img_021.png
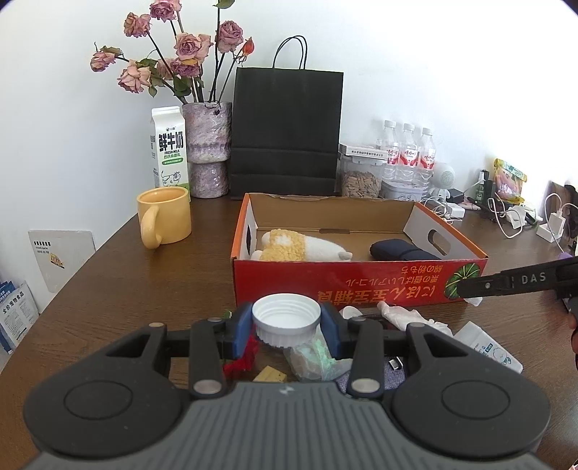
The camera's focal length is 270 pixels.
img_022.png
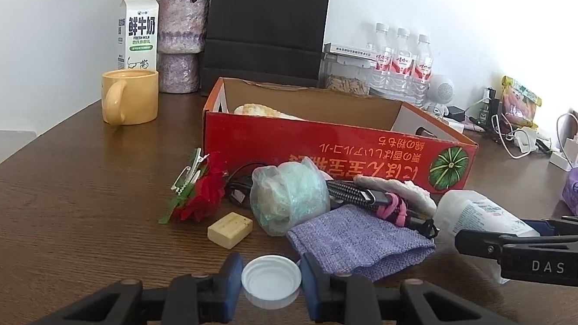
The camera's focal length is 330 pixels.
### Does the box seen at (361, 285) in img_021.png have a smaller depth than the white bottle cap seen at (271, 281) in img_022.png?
No.

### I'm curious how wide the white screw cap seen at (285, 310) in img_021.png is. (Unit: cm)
Roughly 3.2 cm.

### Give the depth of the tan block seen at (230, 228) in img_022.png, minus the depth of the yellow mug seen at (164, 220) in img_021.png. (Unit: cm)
-16.6 cm.

